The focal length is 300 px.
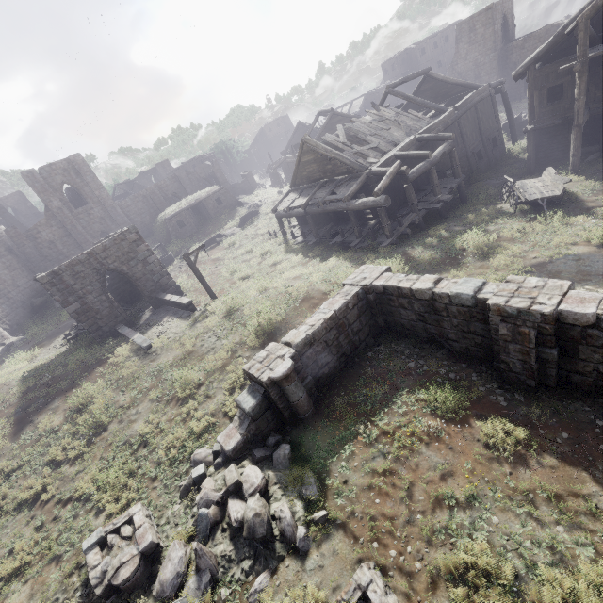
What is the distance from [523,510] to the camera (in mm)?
5621

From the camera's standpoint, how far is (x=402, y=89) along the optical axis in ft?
182

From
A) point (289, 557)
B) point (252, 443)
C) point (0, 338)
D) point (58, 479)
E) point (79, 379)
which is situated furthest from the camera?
point (0, 338)

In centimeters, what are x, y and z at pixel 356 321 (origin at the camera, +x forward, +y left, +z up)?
(1050, -192, -71)

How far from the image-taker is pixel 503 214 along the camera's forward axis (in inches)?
614

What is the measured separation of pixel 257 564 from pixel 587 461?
6.95m

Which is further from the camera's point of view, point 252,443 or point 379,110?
point 379,110

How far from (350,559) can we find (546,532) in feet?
11.5

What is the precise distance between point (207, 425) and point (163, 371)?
4.48m

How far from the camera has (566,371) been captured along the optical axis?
23.3ft

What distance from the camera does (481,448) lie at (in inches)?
265

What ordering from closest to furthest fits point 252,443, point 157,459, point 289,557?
1. point 289,557
2. point 252,443
3. point 157,459

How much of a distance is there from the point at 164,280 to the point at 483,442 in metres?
20.2

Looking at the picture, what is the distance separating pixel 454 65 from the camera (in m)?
39.6

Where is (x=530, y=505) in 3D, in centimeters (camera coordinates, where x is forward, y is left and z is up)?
(568, -432, -385)

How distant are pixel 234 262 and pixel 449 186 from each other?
52.0 feet

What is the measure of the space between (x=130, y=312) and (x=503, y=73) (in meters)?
50.3

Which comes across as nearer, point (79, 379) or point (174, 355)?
point (174, 355)

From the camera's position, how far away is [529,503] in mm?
5660

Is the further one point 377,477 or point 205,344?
point 205,344

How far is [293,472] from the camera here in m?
7.47

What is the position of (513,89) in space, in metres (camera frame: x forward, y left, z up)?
(37.84, -26.55, 26.67)

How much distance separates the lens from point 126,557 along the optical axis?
666cm
